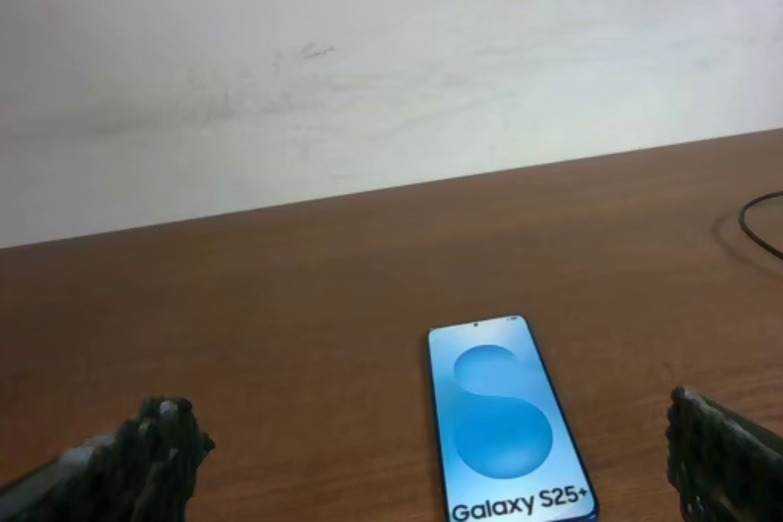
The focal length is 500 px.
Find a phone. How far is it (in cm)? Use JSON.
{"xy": [514, 473], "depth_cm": 26.8}
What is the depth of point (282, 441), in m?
0.31
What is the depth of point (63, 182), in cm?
59.2
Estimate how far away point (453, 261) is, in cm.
47.0
